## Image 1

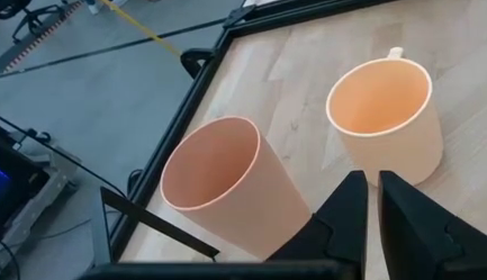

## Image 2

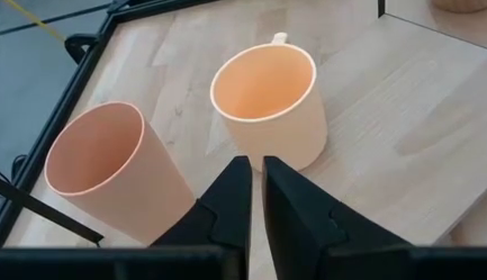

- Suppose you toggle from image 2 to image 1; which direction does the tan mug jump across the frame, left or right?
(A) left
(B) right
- (B)
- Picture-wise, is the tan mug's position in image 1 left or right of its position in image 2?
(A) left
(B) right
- (B)
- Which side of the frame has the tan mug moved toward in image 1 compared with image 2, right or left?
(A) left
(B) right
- (B)
